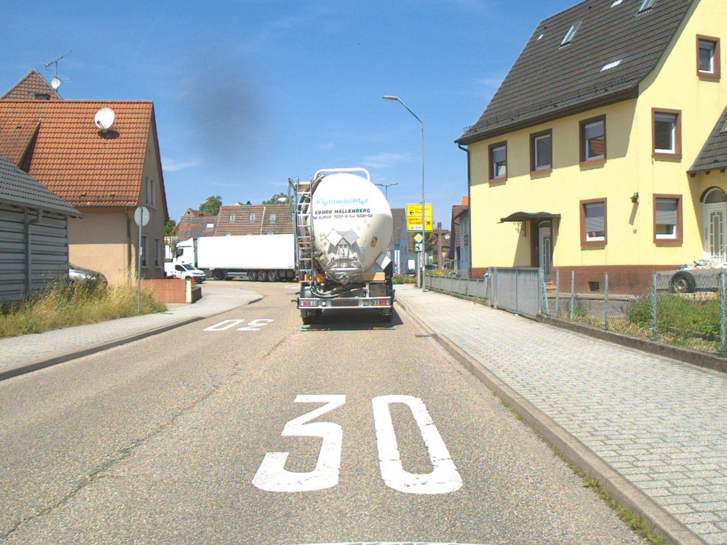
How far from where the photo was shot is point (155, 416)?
764 cm

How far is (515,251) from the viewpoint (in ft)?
103

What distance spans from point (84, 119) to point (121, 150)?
2.80m

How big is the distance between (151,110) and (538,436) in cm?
3232

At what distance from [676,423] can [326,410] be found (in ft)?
11.6

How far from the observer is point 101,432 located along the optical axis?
6808mm

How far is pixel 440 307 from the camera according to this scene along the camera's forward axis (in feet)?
82.2

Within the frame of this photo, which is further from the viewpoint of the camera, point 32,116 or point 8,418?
point 32,116

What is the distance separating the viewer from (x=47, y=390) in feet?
31.1

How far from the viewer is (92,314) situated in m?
20.0

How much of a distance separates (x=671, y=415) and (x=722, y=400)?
3.10 ft

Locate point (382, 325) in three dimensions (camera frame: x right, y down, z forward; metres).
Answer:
(0.51, 1.34, 19.77)

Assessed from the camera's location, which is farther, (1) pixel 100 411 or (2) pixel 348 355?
(2) pixel 348 355

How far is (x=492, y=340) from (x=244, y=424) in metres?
7.46

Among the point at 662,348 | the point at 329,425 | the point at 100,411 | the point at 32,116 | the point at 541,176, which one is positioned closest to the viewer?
the point at 329,425

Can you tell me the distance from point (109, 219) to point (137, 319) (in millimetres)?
11577

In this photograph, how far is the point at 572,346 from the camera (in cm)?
1235

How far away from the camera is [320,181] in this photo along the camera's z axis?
18.2 meters

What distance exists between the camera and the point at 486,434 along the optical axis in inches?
269

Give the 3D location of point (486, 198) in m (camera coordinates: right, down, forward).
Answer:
(5.50, -3.16, 33.25)

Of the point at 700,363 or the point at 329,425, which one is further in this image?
the point at 700,363

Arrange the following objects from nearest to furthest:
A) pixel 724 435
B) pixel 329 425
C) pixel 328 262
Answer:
pixel 724 435, pixel 329 425, pixel 328 262

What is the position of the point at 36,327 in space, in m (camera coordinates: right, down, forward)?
(-7.34, 1.17, 16.70)
